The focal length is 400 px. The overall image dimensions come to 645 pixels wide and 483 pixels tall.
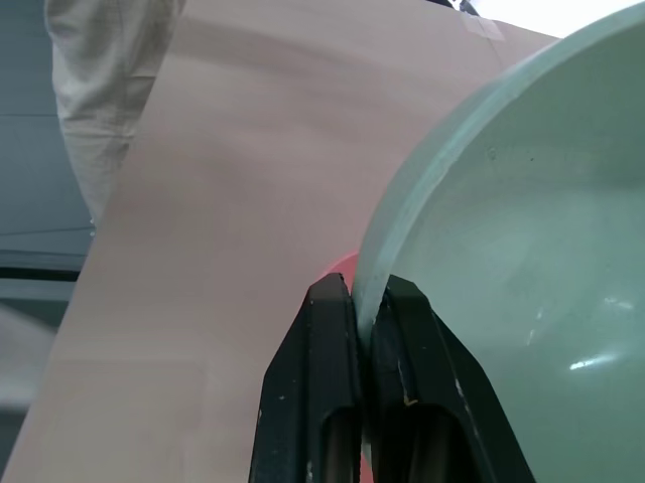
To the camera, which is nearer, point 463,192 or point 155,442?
point 463,192

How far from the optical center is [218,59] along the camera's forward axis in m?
0.369

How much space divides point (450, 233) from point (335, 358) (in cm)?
6.4

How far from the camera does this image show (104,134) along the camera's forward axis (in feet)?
2.482

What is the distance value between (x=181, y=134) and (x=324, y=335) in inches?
10.71

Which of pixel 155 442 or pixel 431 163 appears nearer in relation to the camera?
pixel 431 163

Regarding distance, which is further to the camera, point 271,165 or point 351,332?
point 271,165

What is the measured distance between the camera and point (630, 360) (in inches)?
5.23

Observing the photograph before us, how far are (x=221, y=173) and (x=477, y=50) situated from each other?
17.36 inches

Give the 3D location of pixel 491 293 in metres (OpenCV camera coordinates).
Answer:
(0.054, 0.016, 0.123)

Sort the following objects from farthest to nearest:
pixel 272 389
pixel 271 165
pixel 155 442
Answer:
pixel 271 165 → pixel 155 442 → pixel 272 389

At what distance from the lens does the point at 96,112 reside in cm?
72.6

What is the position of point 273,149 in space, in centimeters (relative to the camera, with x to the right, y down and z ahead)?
(-3.4, -7.3, 31.4)

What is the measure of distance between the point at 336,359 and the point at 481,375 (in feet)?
0.078

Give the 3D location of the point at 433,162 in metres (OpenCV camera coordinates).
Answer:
(0.019, -0.013, 0.064)

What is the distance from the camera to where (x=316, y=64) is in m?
0.409

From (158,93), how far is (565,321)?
1.050 feet

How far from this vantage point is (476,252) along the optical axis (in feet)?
0.385

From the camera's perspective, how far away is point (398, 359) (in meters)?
0.065

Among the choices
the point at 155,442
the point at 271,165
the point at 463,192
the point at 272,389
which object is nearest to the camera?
the point at 272,389

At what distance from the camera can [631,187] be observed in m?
0.120

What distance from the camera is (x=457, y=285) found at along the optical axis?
0.119m

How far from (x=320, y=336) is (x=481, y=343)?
0.082m
